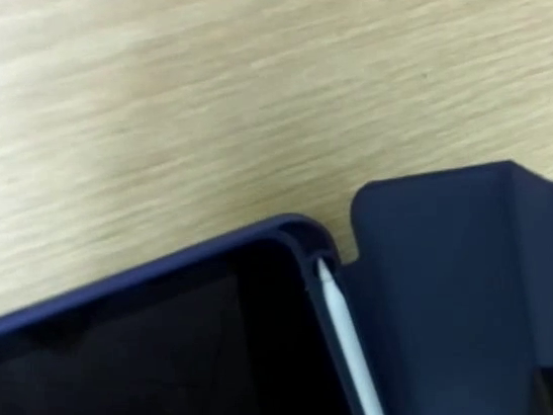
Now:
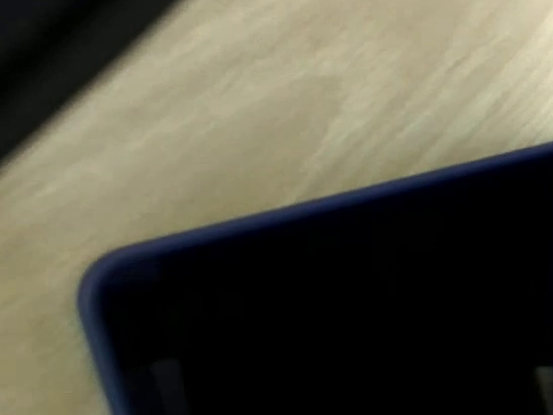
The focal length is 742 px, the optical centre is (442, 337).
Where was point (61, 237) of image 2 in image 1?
out of view
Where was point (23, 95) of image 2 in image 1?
out of view
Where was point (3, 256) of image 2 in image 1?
out of view
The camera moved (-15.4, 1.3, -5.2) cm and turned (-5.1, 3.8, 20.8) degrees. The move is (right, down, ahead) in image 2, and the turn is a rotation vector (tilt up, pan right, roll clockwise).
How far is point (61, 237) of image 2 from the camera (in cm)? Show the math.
In image 1: out of view, so can't triangulate
Depth by eye ~ 18.9 cm
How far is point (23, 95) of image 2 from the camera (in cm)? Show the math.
In image 1: out of view, so can't triangulate
Depth by eye ~ 17.8 cm
